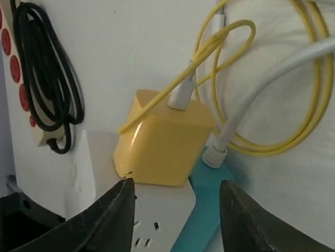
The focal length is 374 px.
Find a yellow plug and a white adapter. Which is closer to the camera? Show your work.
Yellow plug: at (161, 138), depth ≈ 18.2 cm
White adapter: at (152, 232), depth ≈ 21.4 cm
Comparison: 18.2 < 21.4
Closer: yellow plug
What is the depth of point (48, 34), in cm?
44.6
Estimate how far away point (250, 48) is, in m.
0.228
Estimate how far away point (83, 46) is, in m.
0.395
